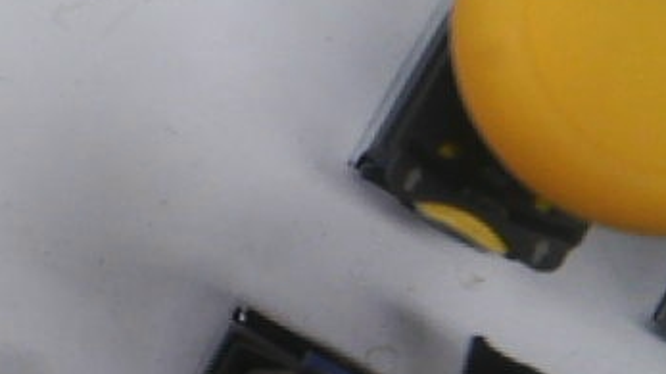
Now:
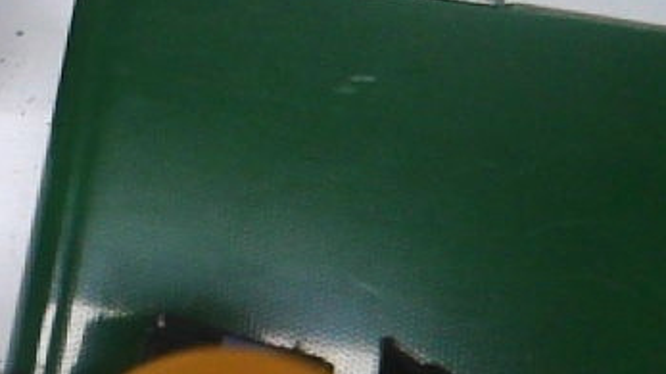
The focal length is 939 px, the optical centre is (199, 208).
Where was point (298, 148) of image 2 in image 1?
out of view
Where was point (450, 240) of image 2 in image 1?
out of view
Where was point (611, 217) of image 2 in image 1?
out of view
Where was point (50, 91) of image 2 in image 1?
out of view
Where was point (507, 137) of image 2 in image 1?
out of view
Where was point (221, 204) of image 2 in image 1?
out of view
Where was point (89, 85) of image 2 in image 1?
out of view
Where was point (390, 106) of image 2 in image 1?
out of view
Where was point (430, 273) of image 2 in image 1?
out of view
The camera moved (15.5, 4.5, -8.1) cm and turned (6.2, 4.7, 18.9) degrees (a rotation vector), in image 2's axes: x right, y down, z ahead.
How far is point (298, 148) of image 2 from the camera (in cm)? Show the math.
In image 1: out of view, so can't triangulate
Estimated depth ≈ 17.0 cm
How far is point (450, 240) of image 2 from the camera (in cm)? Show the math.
In image 1: out of view, so can't triangulate
Estimated depth ≈ 16.8 cm
